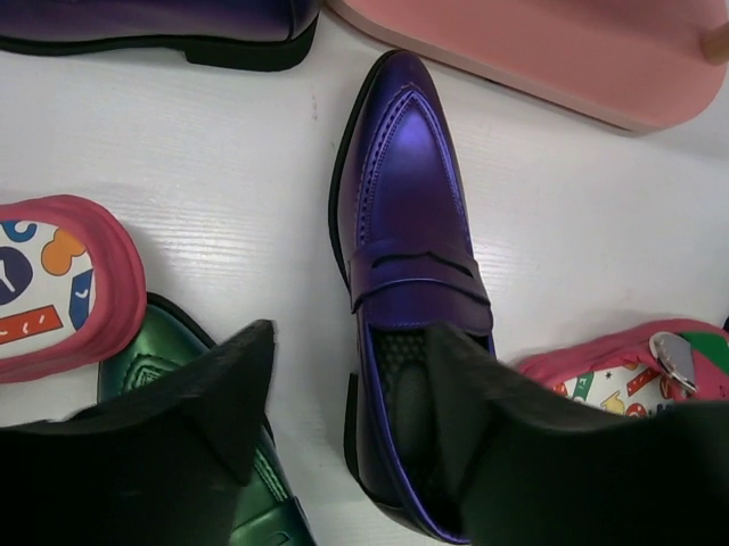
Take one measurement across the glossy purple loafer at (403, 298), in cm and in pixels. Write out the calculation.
Real size ≈ 8.1 cm
Edge pixels: (351, 302), (486, 293)
Size in pixels = √((486 − 351)² + (302 − 293)²) = 135 px
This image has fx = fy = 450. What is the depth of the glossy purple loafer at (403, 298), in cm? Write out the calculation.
Depth = focal length × real size / size in pixels = 450 × 8.1 / 135 = 27.0 cm
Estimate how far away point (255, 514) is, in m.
0.24
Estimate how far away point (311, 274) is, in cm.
31.0
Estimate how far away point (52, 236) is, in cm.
19.8
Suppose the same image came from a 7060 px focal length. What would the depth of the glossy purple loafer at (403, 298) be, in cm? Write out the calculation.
Depth = focal length × real size / size in pixels = 7060 × 8.1 / 135 = 423.6 cm
